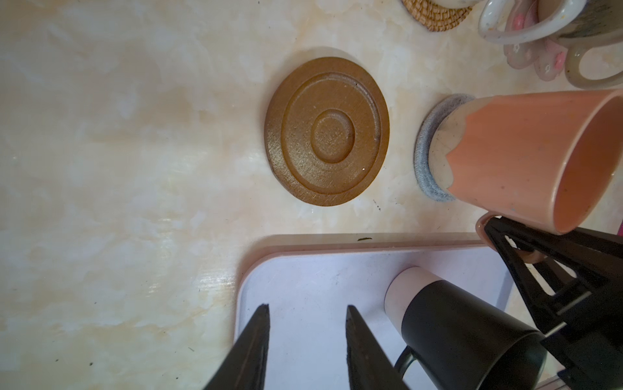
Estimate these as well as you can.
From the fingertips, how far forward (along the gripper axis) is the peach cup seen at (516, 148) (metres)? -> About 0.081 metres.
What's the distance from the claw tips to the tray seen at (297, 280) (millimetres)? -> About 111 millimetres.
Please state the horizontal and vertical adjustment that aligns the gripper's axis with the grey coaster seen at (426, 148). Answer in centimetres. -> Right by 12.2 centimetres; up by 2.6 centimetres.
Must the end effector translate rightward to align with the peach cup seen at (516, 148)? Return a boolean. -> True
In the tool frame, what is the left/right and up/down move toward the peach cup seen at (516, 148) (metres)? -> Right by 0.144 metres; up by 0.046 metres.
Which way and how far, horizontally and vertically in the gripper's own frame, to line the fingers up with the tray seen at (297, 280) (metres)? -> Left by 0.008 metres; down by 0.072 metres.
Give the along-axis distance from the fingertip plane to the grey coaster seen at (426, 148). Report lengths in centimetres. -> About 15.0 centimetres.
